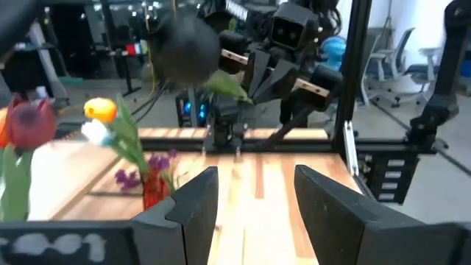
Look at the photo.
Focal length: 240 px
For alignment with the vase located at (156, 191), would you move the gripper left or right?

Left.

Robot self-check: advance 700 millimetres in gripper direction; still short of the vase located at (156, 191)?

Nope.

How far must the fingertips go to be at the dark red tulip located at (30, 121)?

~232 millimetres.

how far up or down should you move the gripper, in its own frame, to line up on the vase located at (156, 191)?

Down 225 millimetres.

